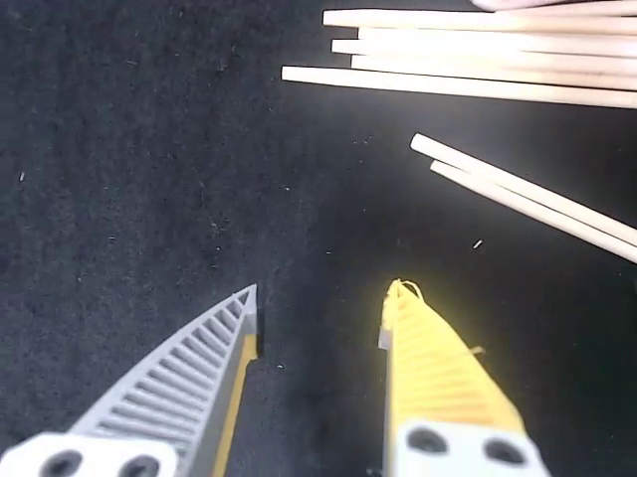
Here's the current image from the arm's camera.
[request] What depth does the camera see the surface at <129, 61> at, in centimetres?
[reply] around 16.7 centimetres
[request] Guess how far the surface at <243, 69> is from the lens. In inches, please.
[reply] around 6.6 inches
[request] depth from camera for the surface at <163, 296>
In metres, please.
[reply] around 0.180 metres
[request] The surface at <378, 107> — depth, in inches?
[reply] around 6.7 inches
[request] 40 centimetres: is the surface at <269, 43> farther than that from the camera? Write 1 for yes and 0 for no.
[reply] 0
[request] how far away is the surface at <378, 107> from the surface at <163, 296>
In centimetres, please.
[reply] around 11.1 centimetres
